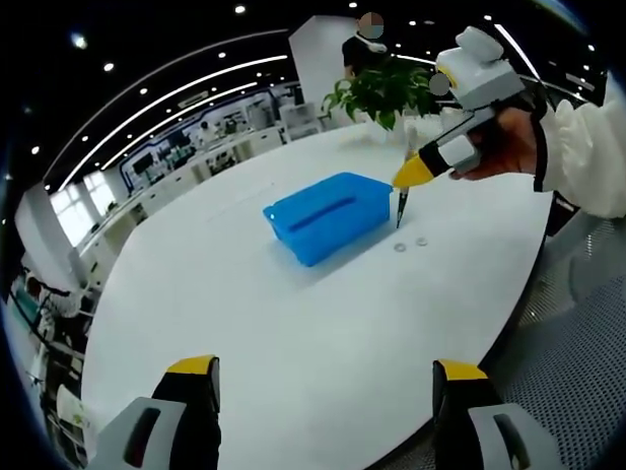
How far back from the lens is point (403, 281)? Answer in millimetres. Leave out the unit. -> 221
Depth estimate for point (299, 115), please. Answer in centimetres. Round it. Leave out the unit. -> 250
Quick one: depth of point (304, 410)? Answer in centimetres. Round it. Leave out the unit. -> 14
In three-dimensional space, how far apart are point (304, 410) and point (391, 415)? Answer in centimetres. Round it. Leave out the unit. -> 7
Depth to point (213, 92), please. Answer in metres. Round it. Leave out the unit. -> 4.08
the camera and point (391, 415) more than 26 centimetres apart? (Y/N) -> N
